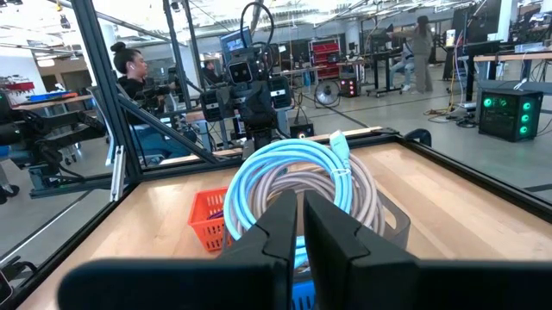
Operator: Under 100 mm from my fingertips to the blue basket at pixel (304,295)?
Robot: No
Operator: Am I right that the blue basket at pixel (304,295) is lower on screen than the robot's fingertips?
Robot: Yes.
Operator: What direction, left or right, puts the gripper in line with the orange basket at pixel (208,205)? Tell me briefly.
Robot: Easy: left.
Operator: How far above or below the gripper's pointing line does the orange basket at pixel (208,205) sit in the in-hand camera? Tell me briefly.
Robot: A correction of 201 mm down.
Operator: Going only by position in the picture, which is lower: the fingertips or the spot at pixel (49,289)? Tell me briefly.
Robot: The spot at pixel (49,289) is lower in the picture.
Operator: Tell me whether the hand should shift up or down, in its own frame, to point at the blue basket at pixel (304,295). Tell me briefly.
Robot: It's down.
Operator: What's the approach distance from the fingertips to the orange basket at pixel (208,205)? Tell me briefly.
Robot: 331 mm along the approach axis.
